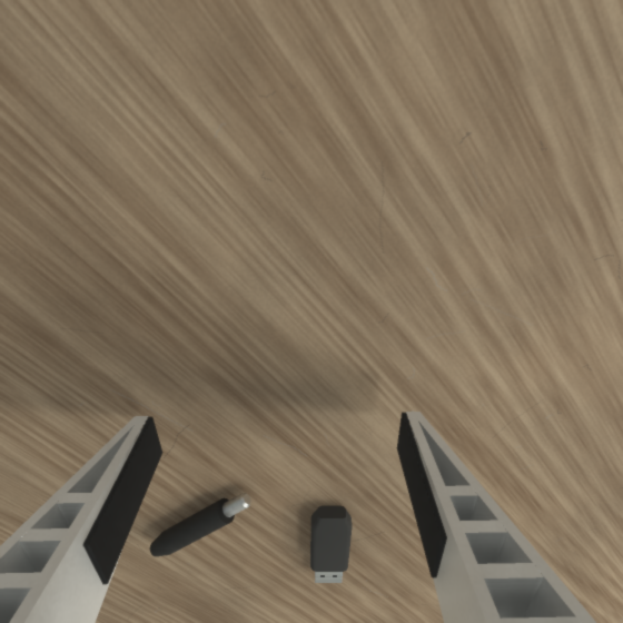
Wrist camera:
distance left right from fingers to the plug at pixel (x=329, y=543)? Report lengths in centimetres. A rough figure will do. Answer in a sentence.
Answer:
The lateral offset of the plug at pixel (x=329, y=543) from the gripper fingertips is 2 centimetres to the right.
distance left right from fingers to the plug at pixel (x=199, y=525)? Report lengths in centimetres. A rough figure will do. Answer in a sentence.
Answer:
The lateral offset of the plug at pixel (x=199, y=525) from the gripper fingertips is 3 centimetres to the left.
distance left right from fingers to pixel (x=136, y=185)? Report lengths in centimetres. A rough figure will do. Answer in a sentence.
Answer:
The lateral offset of pixel (x=136, y=185) from the gripper fingertips is 3 centimetres to the left.
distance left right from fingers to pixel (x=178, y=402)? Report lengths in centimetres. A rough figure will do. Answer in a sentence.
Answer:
The lateral offset of pixel (x=178, y=402) from the gripper fingertips is 3 centimetres to the left.
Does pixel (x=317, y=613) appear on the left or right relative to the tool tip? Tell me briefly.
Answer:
In this image, pixel (x=317, y=613) sits on the gripper's right.
